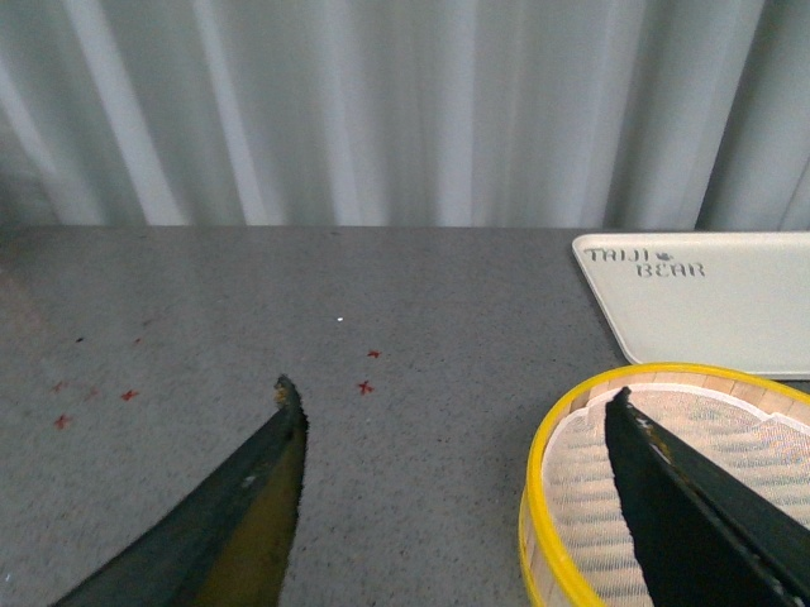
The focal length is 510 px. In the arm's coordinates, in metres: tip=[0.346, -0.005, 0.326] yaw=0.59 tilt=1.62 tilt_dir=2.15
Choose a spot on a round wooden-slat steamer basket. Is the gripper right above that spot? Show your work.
Round wooden-slat steamer basket: pixel (747, 423)
Spot straight below the gripper: below the image
Offset right in the image ≈ 0.221 m
Offset up in the image ≈ 0.194 m
Image right, in the arm's axes = (cos(yaw), sin(yaw)) = (cos(0.59), sin(0.59)) = (0.831, 0.556)
Image up, in the arm's axes = (-sin(yaw), cos(yaw)) = (-0.556, 0.831)
Move = offset right * image right + offset up * image up = 0.221 * (0.831, 0.556) + 0.194 * (-0.556, 0.831) = (0.076, 0.284) m
New position = tip + move = (0.346, -0.005) + (0.076, 0.284) = (0.422, 0.279) m
Length of the move = sqrt(0.076^2 + 0.284^2) = 0.294 m
Lined up (within 0.02 m)? 0.294 >= 0.02, so no
